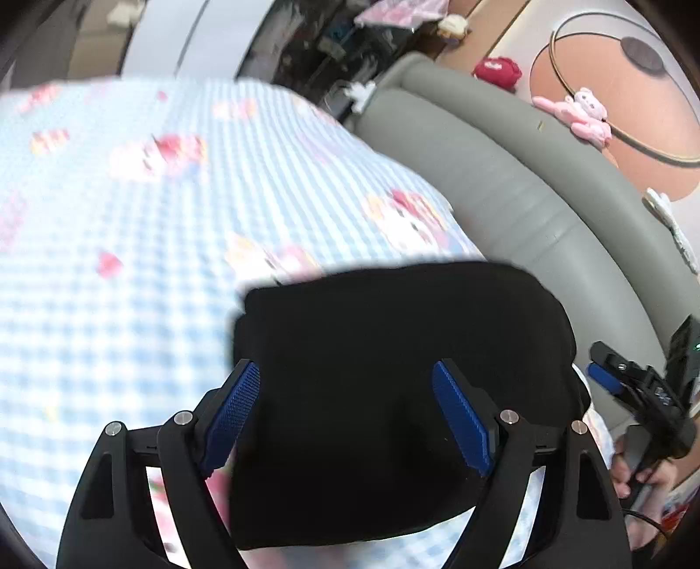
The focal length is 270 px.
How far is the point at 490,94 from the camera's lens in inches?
26.28

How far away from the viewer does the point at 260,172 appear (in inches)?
18.93

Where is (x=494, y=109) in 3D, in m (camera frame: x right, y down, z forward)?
(0.506, -0.611, 0.657)

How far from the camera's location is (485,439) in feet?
0.212

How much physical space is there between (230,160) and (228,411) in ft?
1.744

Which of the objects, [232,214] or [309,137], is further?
[309,137]

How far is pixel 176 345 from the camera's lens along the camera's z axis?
0.227 m

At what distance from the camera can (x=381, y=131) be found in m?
0.969

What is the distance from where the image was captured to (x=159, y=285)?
254 mm

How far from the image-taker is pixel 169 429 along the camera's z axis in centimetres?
6.2

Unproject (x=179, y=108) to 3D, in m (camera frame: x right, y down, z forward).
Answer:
(-0.436, -0.479, 0.492)

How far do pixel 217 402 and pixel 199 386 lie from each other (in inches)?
6.73

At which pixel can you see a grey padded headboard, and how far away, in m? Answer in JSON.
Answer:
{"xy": [503, 184], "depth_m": 0.648}

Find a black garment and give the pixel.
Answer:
[394,350]

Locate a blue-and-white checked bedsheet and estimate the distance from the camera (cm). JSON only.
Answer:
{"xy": [131, 263], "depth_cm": 24.8}

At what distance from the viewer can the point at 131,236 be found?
26.7cm

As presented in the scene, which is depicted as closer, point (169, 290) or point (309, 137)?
point (169, 290)

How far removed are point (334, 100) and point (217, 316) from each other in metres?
1.381

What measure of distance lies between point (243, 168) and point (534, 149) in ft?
2.607

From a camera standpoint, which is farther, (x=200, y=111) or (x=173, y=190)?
(x=200, y=111)
